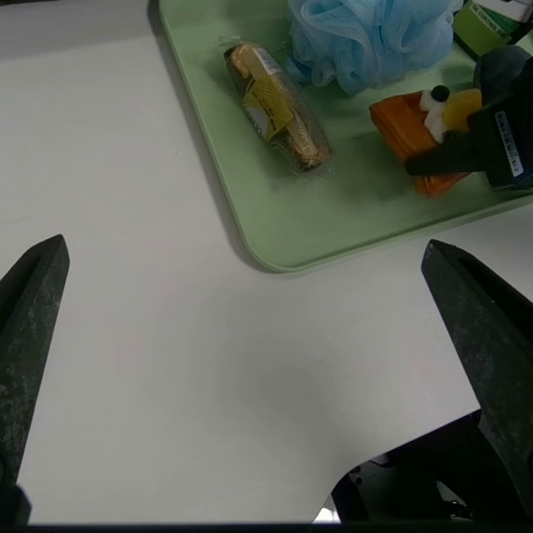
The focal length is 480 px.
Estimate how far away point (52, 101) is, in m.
0.358
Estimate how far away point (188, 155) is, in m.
0.369
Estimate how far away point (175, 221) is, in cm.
35.2
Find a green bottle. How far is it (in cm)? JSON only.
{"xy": [485, 22], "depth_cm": 42.6}
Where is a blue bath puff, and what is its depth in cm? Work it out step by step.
Pixel: (365, 37)
Endpoints: (291, 47), (451, 47)
Size in the image = 451 - 291 = 160 px
Real size ~ 12.3 cm
Distance = focal length * real size / size in the image = 480 * 12.3 / 160 = 36.9 cm
